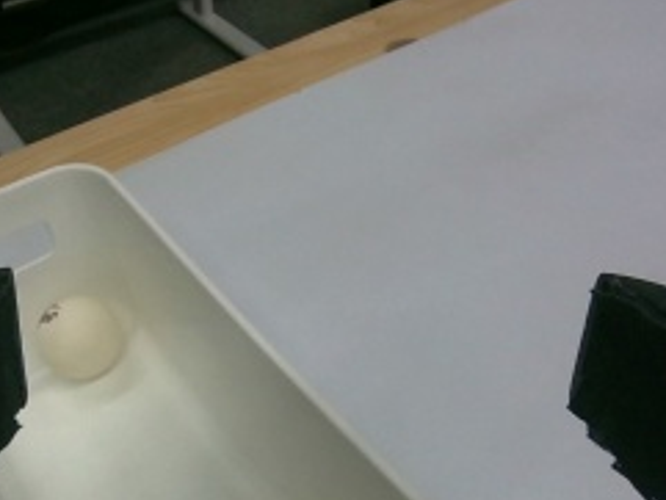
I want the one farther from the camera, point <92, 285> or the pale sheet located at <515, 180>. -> The pale sheet located at <515, 180>
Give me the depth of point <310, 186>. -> 15.7 in
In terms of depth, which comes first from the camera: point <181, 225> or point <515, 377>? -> Point <515, 377>
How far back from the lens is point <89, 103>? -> 60.6 in
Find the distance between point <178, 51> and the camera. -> 69.2 in
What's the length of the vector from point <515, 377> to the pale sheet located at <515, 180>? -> 6.3 in
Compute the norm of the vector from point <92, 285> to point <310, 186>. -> 6.5 in
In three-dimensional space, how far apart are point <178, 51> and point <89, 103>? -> 13.8 in
